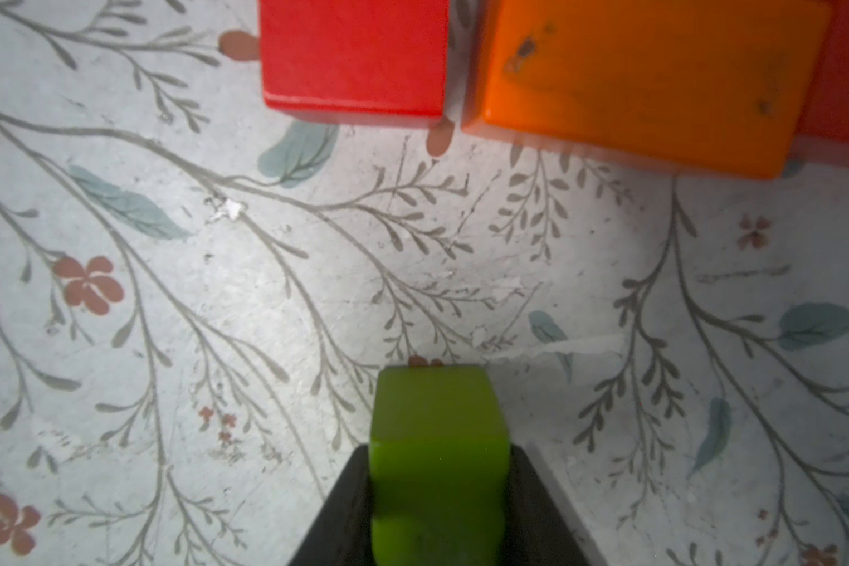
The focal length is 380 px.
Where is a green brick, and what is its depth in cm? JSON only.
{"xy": [438, 428], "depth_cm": 8.1}
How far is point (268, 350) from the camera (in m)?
0.10
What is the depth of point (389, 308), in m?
0.10
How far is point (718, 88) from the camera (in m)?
0.07
